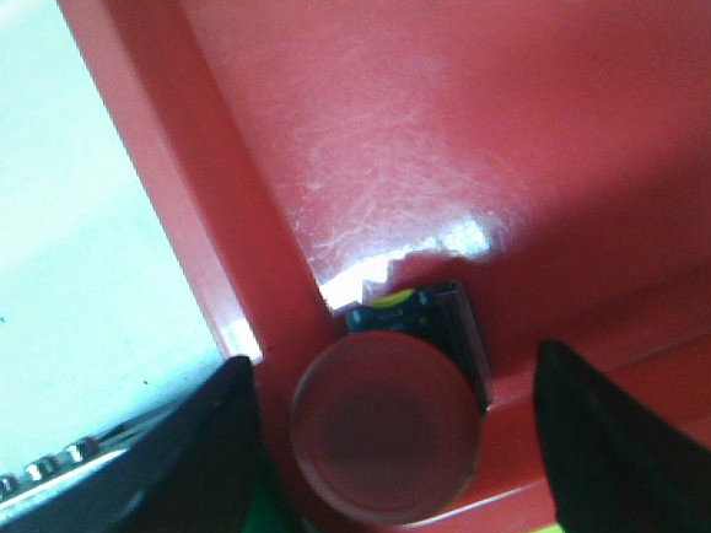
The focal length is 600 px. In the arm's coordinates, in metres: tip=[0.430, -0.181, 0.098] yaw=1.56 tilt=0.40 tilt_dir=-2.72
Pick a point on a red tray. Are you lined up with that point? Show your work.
Red tray: at (547, 128)
Where the gripper would land: (405, 397)
Error right in the picture ~ 0.032 m
Error up in the picture ~ 0.061 m
Picture right, in the arm's axes = (cos(yaw), sin(yaw)) = (cos(1.56), sin(1.56)) = (0.011, 1.000)
Picture up, in the arm's axes = (-sin(yaw), cos(yaw)) = (-1.000, 0.011)
Move = error right * picture right + error up * picture up = 0.032 * (0.011, 1.000) + 0.061 * (-1.000, 0.011) = (-0.061, 0.033) m
Goal = tip + move = (0.430, -0.181) + (-0.061, 0.033) = (0.369, -0.148) m
Distance to move = sqrt((-0.061)**2 + 0.033**2) = 0.069 m
Lined up (within 0.02 m)? 0.069 >= 0.02, so no
